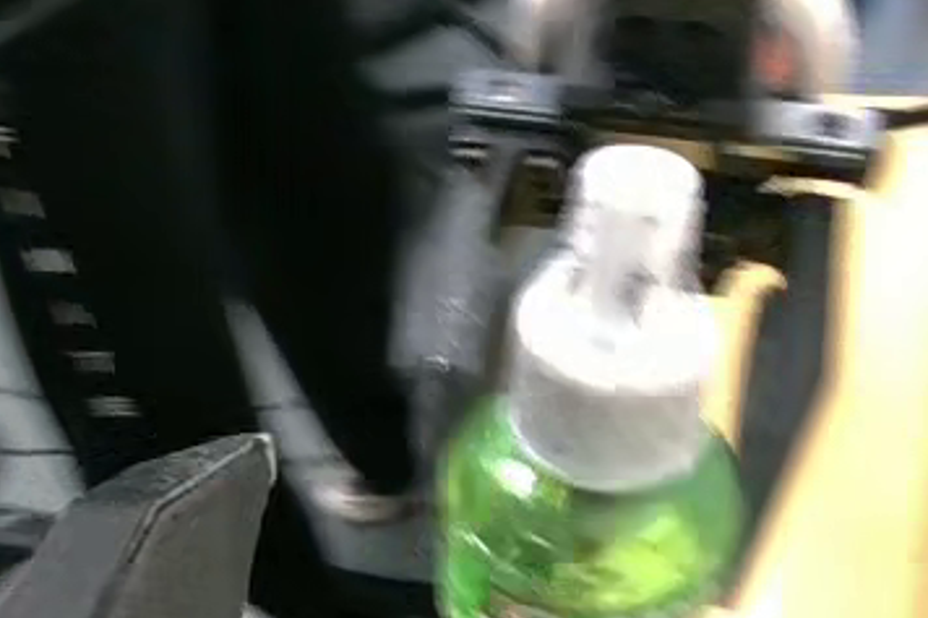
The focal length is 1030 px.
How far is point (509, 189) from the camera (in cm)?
19.1
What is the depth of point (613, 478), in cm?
13.2
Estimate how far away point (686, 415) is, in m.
0.129
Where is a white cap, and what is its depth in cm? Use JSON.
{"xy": [616, 327], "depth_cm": 12.4}
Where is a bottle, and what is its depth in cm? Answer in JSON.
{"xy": [587, 483], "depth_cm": 13.3}
